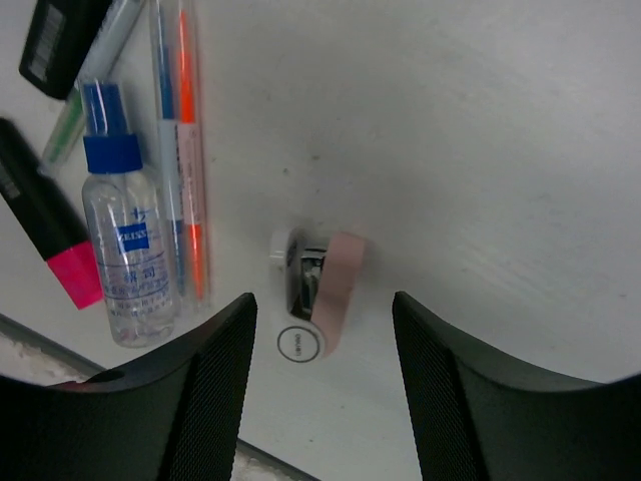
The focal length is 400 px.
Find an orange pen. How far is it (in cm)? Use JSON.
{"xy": [190, 145], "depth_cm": 18.2}
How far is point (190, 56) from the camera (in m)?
0.168
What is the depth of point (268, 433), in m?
0.246
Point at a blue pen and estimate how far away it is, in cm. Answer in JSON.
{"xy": [167, 132], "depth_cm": 18.2}
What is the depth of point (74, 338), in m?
0.244
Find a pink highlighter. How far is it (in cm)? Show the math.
Pixel: (50, 220)
Edge pixels: (23, 227), (64, 198)
Size in the image = √((64 - 23)² + (227 - 198)²) = 50 px
Real size ≈ 2.4 cm
Depth = focal length · real size / size in the image = 400 · 2.4 / 50 = 19.2 cm
